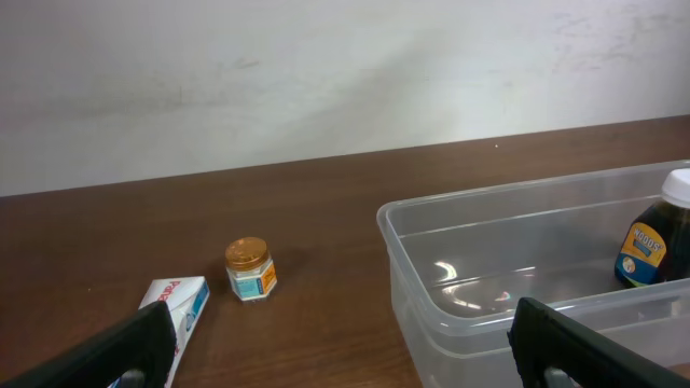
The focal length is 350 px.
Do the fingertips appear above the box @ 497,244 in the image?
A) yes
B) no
B
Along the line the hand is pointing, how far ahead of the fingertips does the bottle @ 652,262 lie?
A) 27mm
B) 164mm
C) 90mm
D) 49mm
B
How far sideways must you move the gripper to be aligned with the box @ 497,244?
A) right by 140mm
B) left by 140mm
A
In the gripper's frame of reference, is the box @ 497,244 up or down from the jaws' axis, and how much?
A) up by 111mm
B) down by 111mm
B
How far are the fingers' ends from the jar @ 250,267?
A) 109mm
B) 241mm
B
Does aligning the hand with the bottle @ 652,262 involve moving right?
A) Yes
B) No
A
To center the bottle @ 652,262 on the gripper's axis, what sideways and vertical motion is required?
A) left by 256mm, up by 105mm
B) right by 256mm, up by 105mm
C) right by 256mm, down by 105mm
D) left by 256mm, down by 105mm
C
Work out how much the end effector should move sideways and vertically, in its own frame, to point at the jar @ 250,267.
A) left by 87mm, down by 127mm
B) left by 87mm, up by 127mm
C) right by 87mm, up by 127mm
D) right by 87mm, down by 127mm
A
